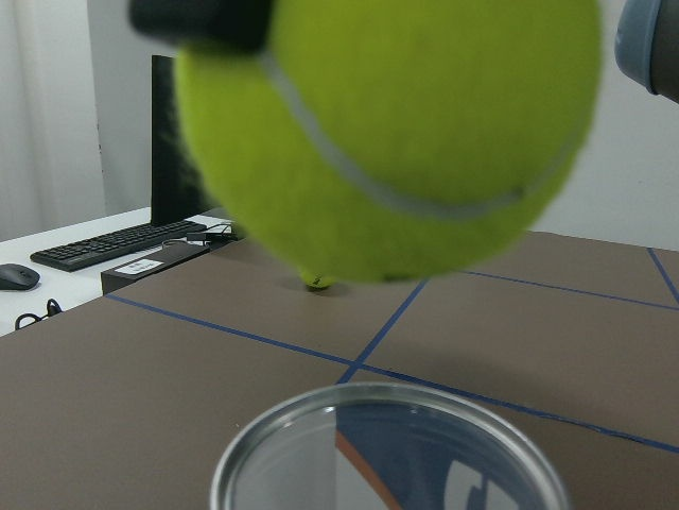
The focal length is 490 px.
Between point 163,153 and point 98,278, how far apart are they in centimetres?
31.9

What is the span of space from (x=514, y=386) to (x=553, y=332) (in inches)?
6.88

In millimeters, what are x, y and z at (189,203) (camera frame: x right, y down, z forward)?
(-316, -113, 1036)

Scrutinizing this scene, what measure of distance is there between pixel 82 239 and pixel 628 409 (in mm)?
1257

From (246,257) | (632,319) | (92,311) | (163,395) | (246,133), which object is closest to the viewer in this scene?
(246,133)

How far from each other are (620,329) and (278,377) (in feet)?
1.606

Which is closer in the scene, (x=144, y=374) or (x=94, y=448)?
(x=94, y=448)

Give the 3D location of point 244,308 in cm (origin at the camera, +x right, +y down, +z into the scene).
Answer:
(-13.5, 7.3, 69.8)

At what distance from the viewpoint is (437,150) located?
0.062m

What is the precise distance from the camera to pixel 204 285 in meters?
0.770

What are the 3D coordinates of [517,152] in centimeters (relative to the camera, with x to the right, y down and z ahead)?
(2.4, -1.4, 6.6)

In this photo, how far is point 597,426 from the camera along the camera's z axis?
18.97 inches

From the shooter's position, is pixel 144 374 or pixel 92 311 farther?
pixel 92 311

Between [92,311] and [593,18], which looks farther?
[92,311]

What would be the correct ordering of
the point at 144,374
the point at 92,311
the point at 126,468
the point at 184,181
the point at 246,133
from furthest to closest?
the point at 184,181
the point at 92,311
the point at 144,374
the point at 126,468
the point at 246,133

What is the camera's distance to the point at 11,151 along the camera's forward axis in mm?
2118

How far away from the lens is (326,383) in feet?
1.741

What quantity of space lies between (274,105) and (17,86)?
2.534 m

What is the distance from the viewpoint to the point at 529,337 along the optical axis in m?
0.658

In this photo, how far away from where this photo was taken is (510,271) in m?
0.912

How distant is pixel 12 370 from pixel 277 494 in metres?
0.339

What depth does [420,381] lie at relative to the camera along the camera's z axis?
21.37 inches

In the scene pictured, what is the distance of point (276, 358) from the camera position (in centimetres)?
57.3
